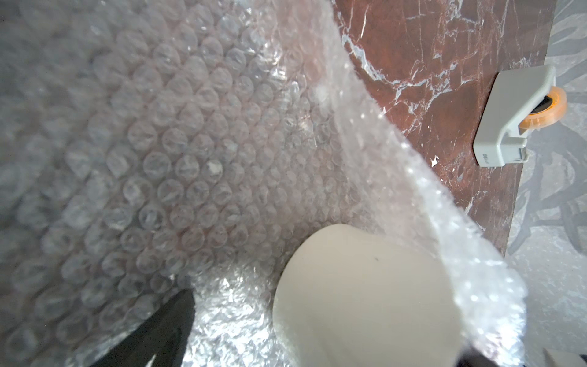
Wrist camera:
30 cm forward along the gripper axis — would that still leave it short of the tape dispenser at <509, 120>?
no
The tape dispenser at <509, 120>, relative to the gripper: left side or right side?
right
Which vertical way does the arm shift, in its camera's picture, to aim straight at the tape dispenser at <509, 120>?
up
